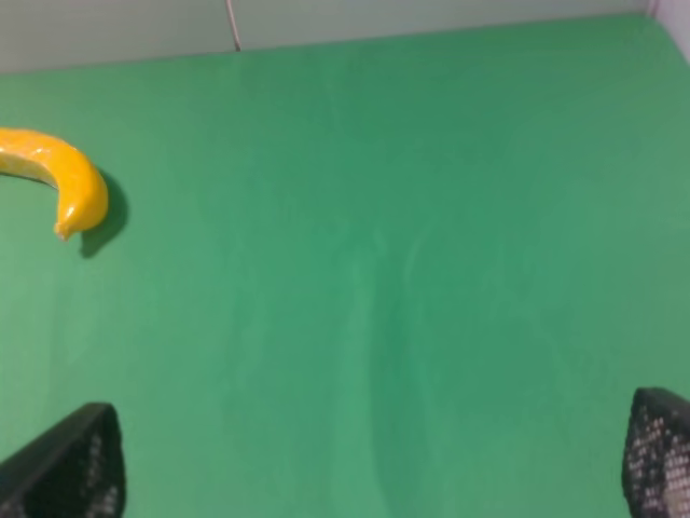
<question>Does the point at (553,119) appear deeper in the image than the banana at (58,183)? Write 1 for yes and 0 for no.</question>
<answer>1</answer>
